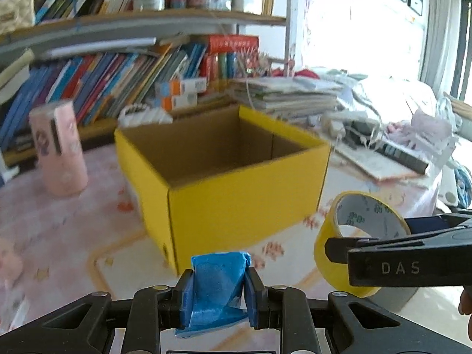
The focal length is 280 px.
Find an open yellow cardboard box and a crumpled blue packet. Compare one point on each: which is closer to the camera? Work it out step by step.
Open yellow cardboard box: at (244, 193), depth ≈ 30.4 cm
Crumpled blue packet: at (218, 287), depth ≈ 12.8 cm
Compare the depths: 12.8 < 30.4
Closer: crumpled blue packet
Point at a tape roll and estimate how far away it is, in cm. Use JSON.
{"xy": [326, 264], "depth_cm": 20.0}
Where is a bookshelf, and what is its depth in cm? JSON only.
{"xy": [109, 24], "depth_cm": 58.0}
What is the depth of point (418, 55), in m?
2.27
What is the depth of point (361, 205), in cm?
22.0
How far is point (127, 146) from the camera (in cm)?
35.2
